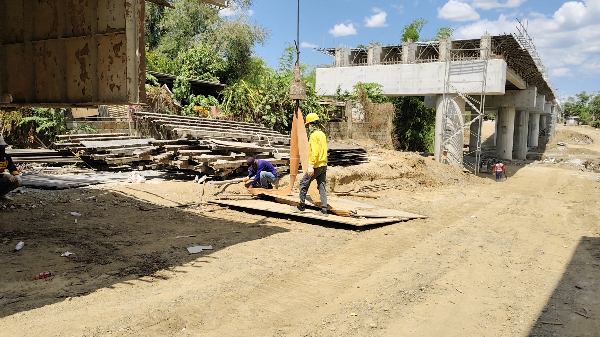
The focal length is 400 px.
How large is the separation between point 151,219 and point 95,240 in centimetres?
157

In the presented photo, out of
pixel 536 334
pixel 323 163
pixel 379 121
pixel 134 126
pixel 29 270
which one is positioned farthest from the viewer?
pixel 379 121

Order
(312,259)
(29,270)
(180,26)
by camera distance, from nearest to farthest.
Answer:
(29,270)
(312,259)
(180,26)

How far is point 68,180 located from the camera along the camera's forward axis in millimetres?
10326

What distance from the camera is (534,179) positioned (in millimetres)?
21555

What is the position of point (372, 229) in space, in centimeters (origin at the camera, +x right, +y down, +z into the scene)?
(139, 118, 776)

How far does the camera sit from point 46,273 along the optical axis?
189 inches

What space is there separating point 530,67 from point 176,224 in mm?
28424

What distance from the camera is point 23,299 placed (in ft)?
13.7

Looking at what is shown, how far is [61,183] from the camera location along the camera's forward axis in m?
9.80

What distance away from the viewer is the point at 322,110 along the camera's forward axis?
69.4 ft

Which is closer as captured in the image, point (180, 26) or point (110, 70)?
point (110, 70)

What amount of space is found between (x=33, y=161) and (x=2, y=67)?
274 inches

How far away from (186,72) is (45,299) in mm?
20702

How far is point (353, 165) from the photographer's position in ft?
46.8

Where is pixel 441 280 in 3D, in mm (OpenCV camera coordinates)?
(1800, 1420, 5131)

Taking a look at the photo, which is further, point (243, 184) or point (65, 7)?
point (243, 184)

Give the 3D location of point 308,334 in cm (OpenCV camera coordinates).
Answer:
(8, 153, 372)

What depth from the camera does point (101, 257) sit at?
219 inches

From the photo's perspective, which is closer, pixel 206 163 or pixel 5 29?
pixel 5 29

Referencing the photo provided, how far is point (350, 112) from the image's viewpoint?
2190 cm

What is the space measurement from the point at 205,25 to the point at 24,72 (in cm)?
2504

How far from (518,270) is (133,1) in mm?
6351
